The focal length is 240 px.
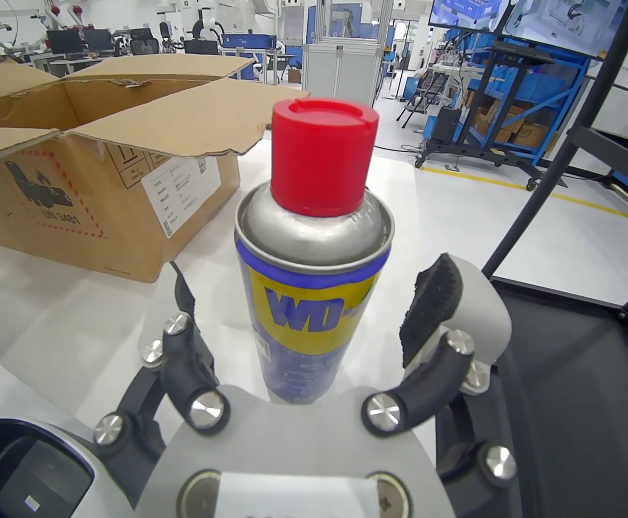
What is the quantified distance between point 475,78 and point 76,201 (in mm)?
3052

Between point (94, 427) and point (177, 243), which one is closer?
point (94, 427)

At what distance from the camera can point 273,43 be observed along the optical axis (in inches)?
114.05

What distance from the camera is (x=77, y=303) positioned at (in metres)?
0.232

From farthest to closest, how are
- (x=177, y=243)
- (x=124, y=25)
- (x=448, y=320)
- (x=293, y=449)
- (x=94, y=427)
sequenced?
(x=124, y=25) → (x=177, y=243) → (x=94, y=427) → (x=448, y=320) → (x=293, y=449)

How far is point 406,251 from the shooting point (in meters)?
0.308

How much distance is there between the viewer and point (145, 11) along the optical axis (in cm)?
401.1

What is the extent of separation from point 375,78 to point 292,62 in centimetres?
293.1

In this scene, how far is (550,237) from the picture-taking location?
1.424 metres

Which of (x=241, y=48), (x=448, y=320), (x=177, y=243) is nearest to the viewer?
(x=448, y=320)

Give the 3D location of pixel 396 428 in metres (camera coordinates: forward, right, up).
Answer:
(0.054, 0.022, -0.043)

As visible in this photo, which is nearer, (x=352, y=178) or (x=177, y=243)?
(x=352, y=178)

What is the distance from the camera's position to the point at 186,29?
3583mm

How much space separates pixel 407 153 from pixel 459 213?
117.6 centimetres

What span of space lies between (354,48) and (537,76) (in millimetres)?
1954

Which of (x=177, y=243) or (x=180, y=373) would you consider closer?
(x=180, y=373)

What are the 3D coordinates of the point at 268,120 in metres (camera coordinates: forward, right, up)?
(0.194, -0.031, 0.111)

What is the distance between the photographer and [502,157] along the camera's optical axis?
213.3 cm

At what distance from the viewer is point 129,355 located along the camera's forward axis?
7.89 inches

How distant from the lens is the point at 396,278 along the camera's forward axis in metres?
0.274

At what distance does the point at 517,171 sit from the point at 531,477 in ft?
9.596

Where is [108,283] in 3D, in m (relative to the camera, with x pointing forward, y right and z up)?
(0.252, -0.218, -0.035)

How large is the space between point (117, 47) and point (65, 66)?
2.748 feet
